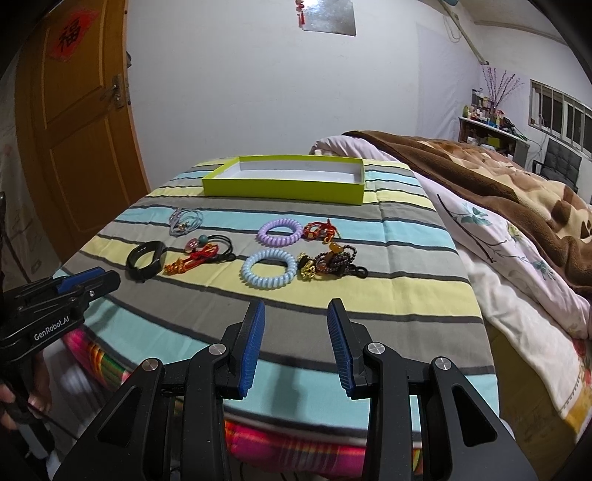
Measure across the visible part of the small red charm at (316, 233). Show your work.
Physical size ≈ 4.2 cm
Edges: (301, 236), (337, 230)
Size in pixels = √((337 − 301)² + (236 − 230)²) = 36 px
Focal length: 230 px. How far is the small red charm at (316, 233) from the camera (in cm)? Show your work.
Depth = focal length × physical size / size in pixels = 230 × 4.2 / 36 = 26.8 cm
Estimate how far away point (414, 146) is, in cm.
67.6
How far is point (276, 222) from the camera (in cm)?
28.8
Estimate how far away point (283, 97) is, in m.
1.196
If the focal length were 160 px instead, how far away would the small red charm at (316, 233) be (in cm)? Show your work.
Depth = focal length × physical size / size in pixels = 160 × 4.2 / 36 = 18.7 cm
